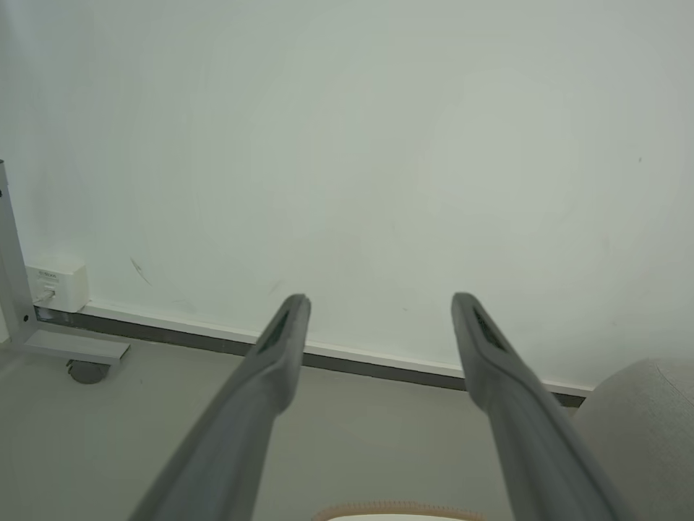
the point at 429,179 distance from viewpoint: 62.4 cm
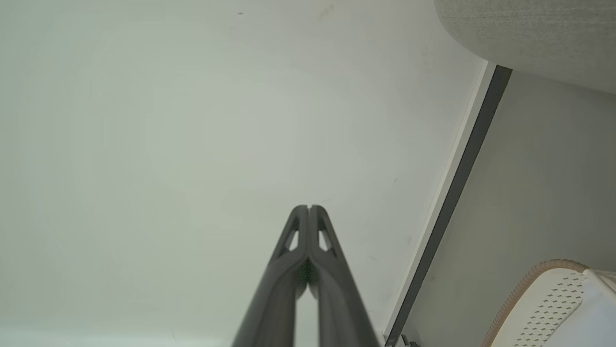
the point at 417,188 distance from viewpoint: 74.3 cm
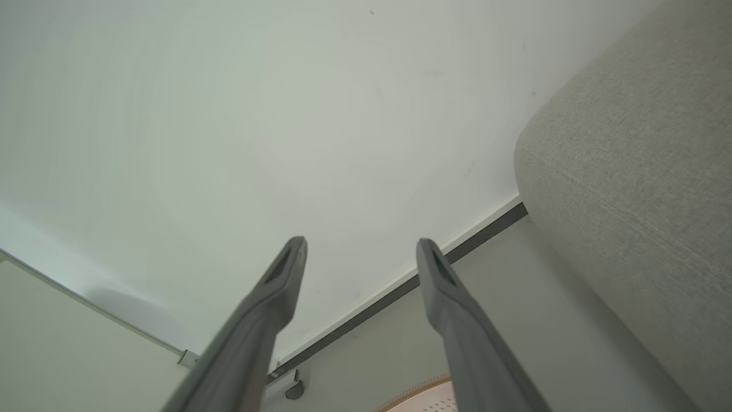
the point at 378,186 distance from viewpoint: 68.5 cm
